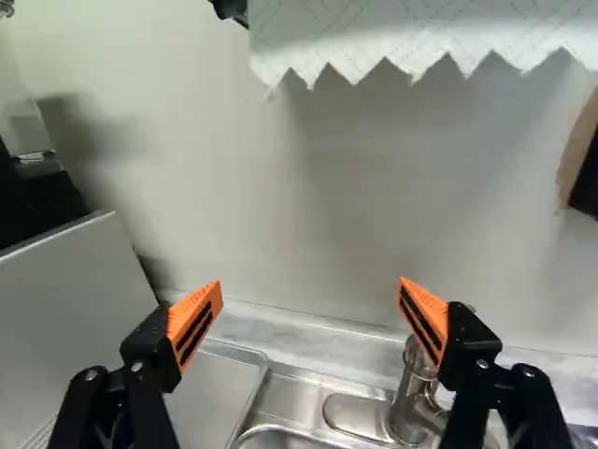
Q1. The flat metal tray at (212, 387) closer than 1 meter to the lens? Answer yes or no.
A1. Yes.

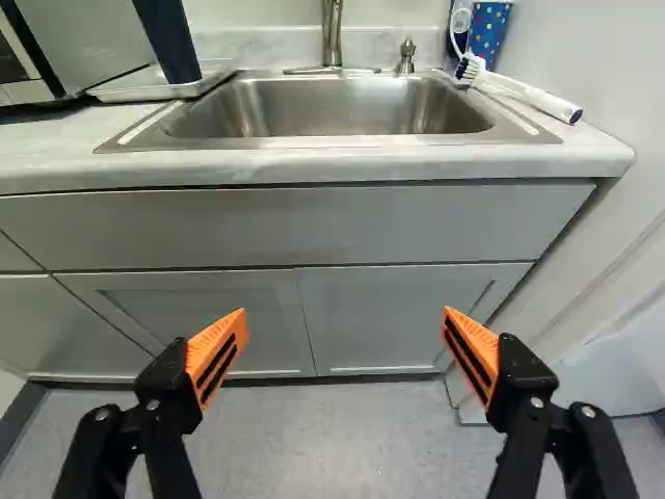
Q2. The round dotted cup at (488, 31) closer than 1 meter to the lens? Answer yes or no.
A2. Yes.

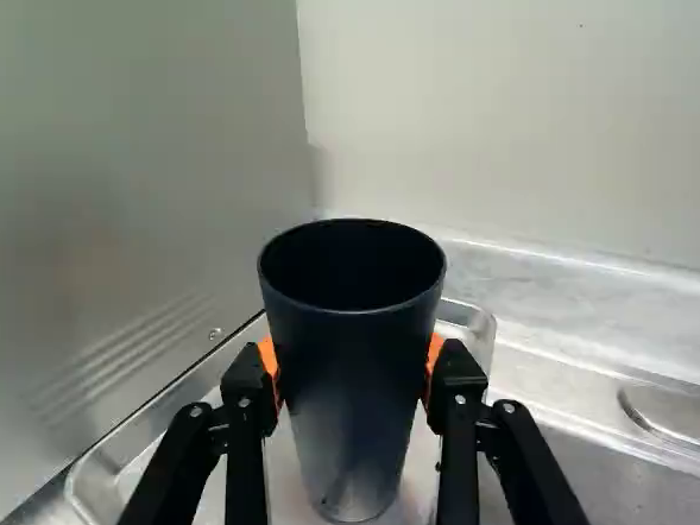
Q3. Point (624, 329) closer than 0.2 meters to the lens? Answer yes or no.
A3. No.

